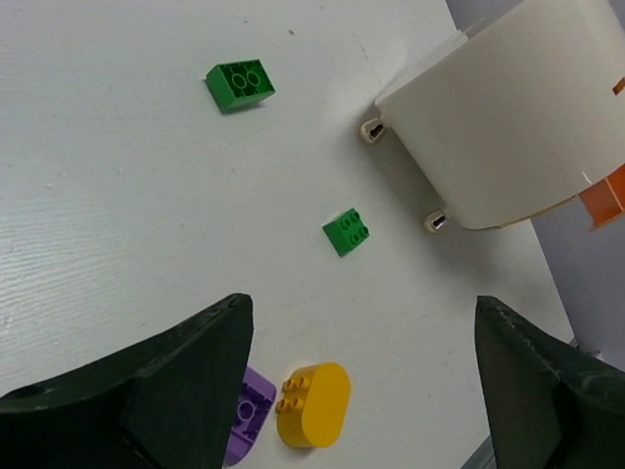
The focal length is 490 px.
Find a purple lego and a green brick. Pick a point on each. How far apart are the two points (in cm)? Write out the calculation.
Purple lego: pixel (256, 398), depth: about 34.2 cm
Green brick: pixel (240, 84), depth: about 40.8 cm
Difference in the image plane: about 24.5 cm
Depth difference = 40.8 - 34.2 = 6.6 cm
Total distance = sqrt(difference in the image plane^2 + depth difference^2) = sqrt(24.5^2 + 6.6^2) = 25.4 cm
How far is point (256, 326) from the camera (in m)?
0.377
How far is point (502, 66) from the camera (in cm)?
40.7
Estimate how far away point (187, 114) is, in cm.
38.4
